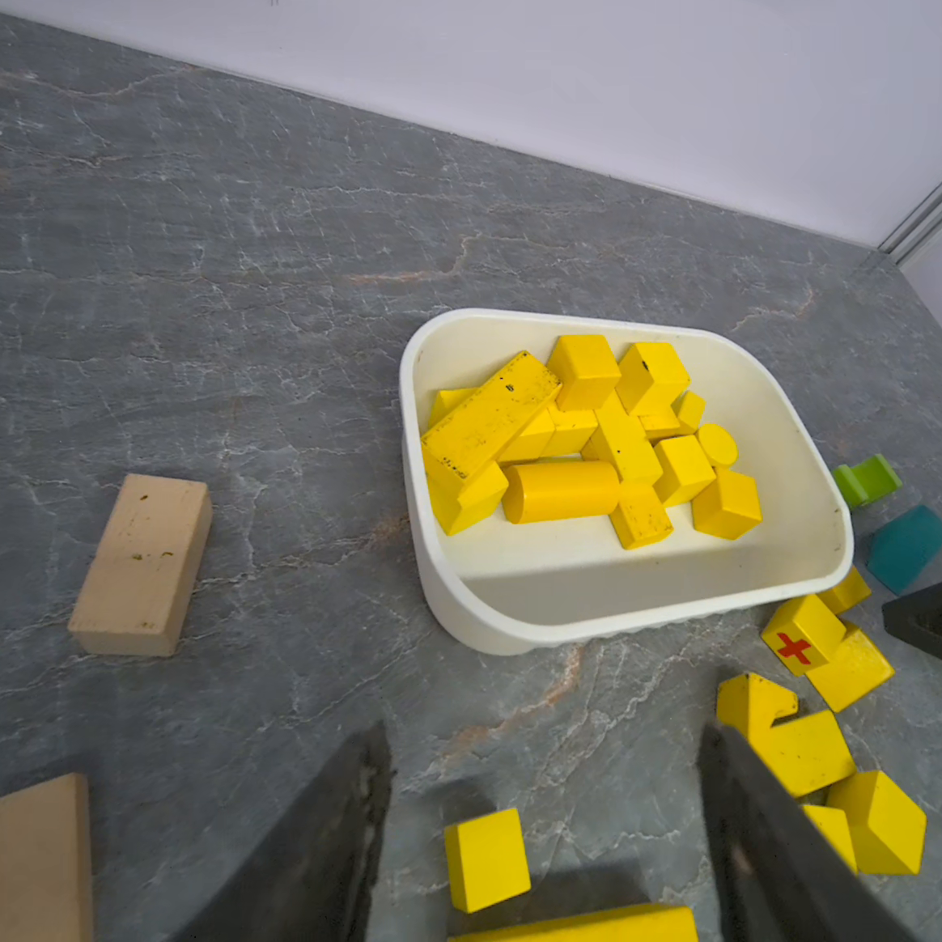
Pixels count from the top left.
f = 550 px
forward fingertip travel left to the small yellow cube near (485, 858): 5.3 cm
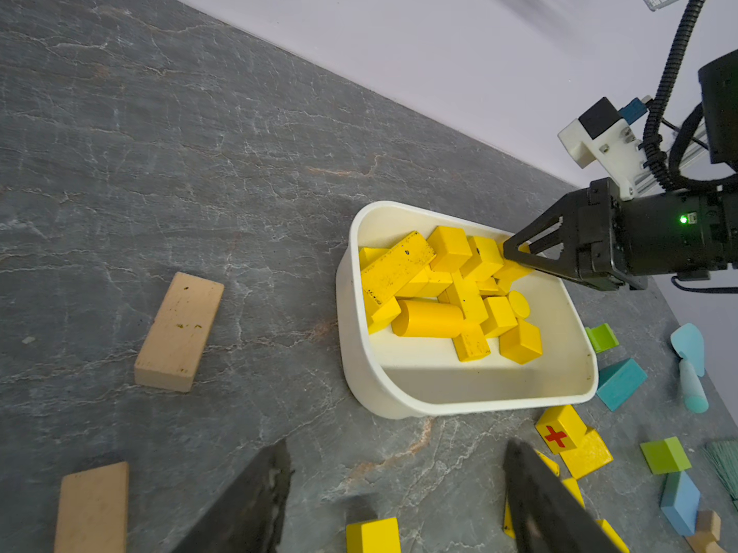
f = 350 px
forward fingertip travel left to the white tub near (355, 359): 12.2 cm
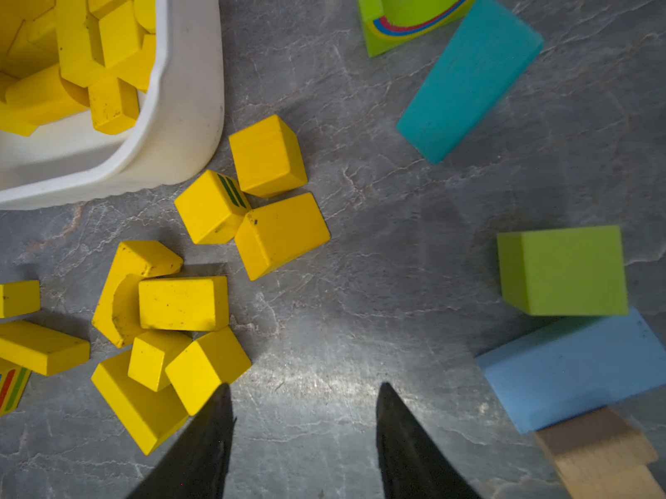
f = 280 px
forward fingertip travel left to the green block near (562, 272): 2.7 cm
